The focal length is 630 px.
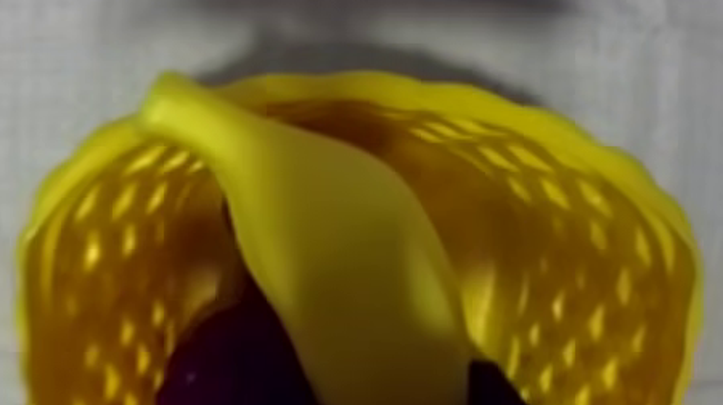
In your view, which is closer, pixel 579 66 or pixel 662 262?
pixel 662 262

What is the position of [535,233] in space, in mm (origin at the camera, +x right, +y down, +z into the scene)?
(64, 11, 223)

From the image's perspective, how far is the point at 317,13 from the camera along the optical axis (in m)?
0.228

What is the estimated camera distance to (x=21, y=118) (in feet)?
0.731

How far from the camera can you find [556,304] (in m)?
0.217

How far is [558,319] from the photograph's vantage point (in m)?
0.216

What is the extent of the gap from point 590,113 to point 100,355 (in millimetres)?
201

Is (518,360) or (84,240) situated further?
(518,360)

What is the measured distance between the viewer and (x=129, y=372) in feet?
0.564

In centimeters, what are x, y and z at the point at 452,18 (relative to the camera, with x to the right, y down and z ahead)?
(3.4, -7.1, 23.2)

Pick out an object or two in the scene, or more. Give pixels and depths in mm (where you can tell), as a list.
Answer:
- yellow basket [595, 262]: 196 mm
- banana [339, 246]

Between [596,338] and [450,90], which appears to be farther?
[596,338]

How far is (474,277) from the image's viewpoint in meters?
0.239

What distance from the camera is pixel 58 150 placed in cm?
22.6

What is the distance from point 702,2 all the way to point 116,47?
24.8 cm

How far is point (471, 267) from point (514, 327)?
0.030 metres

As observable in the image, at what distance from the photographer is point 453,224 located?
0.235m

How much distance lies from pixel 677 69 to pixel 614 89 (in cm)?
3.4
